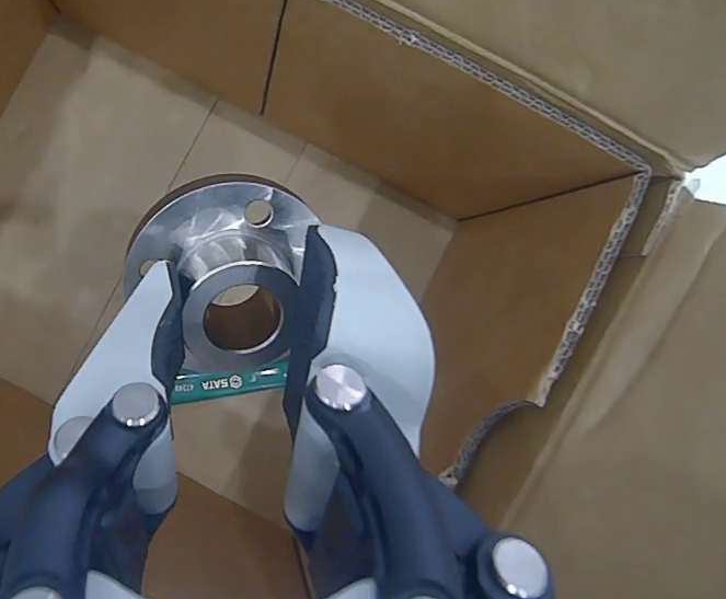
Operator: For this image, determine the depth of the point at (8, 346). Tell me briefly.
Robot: Roughly 0.287m.
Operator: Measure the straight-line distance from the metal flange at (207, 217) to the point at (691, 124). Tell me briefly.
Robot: Estimated: 0.158m.
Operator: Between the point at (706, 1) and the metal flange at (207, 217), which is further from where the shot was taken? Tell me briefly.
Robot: The point at (706, 1).
